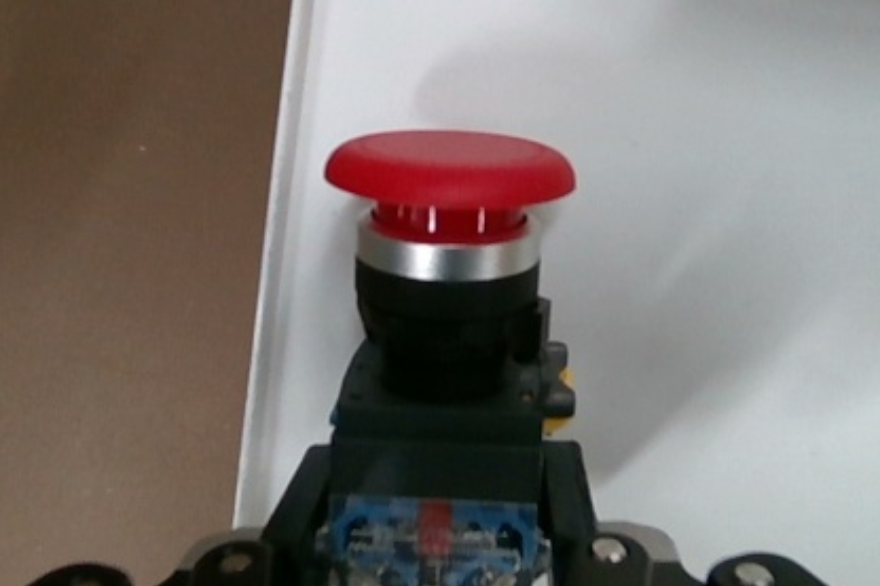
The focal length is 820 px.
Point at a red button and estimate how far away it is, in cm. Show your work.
Location: (441, 185)
Endpoints: (339, 187), (574, 187)
Span in the image = 574 - 339 = 235 px
Physical span ≈ 3.6 cm
Depth = focal length × physical span / span in the image = 820 × 3.6 / 235 = 12.6 cm
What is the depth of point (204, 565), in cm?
11.5
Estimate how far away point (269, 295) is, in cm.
15.4
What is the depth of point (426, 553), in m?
0.125
